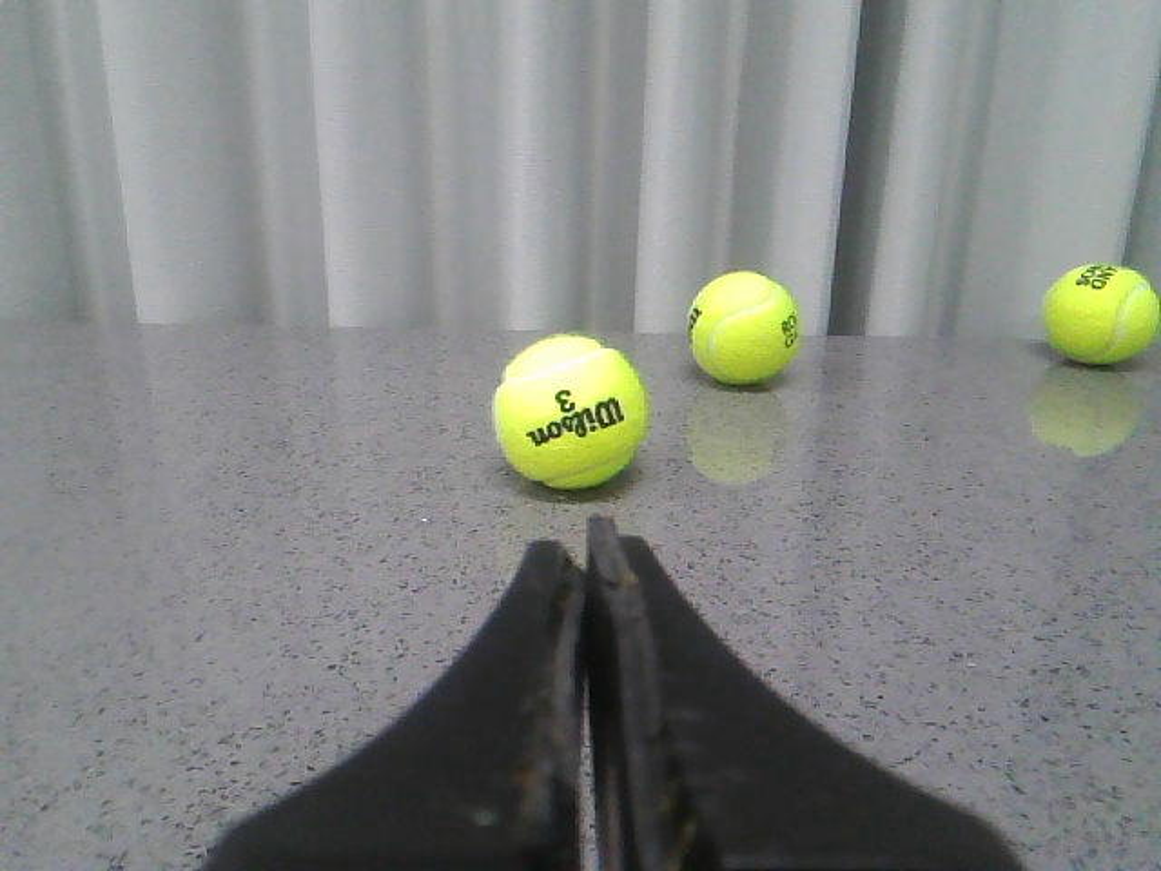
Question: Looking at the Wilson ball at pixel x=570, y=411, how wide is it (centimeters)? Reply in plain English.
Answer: The real width of the Wilson ball at pixel x=570, y=411 is roughly 6.6 cm.

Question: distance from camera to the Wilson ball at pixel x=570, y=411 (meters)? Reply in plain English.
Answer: Looking through the camera, the Wilson ball at pixel x=570, y=411 is about 0.364 m away.

